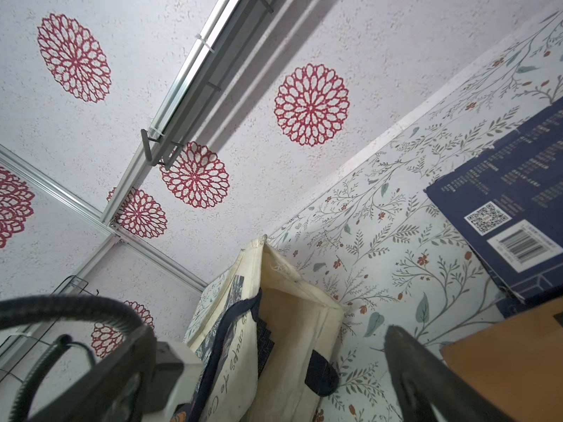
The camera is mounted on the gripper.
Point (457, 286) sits 26.1 cm from the camera.
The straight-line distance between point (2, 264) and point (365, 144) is 98.2 cm.
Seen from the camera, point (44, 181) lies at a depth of 71.7 cm.
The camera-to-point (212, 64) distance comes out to 40.1 cm.
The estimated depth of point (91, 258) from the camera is 71.8 cm.
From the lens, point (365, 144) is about 59.3 cm away.
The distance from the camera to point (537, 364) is 14.6 cm.
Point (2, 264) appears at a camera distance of 59.0 cm.
